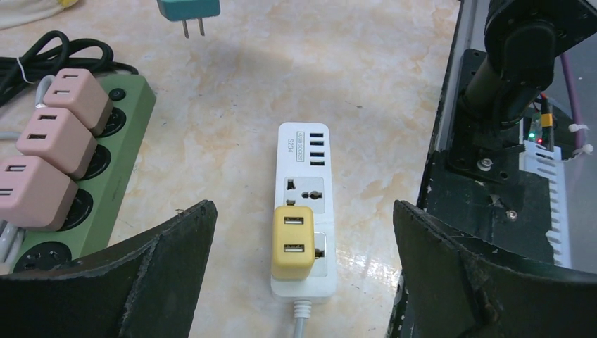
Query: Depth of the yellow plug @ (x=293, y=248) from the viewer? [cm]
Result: About 18.7 cm.
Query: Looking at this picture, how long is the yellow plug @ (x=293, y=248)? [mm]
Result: About 48 mm.
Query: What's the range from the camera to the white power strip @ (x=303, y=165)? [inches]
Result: About 10.6 in.
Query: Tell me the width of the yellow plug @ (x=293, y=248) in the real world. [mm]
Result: About 25 mm.
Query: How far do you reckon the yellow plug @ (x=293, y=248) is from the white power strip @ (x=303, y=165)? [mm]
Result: About 97 mm.
